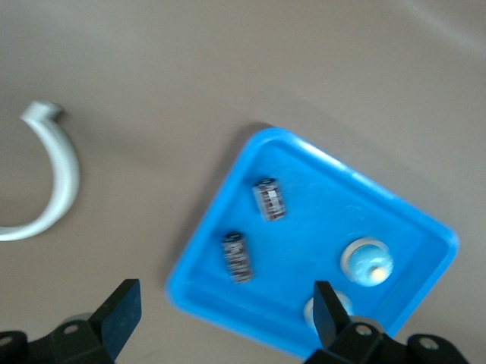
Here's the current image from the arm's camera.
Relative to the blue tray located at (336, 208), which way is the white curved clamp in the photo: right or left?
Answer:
Left
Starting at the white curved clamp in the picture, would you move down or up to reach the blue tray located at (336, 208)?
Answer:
Down
